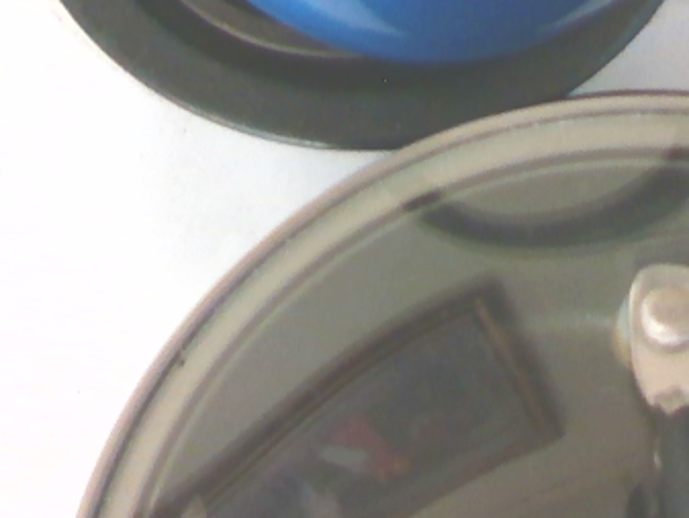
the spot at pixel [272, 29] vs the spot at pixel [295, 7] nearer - the spot at pixel [295, 7]
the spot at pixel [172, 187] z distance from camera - 35.3 centimetres
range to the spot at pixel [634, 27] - 36.3 centimetres
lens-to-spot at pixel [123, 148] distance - 35.6 centimetres
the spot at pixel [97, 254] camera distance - 34.9 centimetres
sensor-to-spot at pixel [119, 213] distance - 35.1 centimetres
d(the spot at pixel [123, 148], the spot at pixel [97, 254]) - 3.2 centimetres
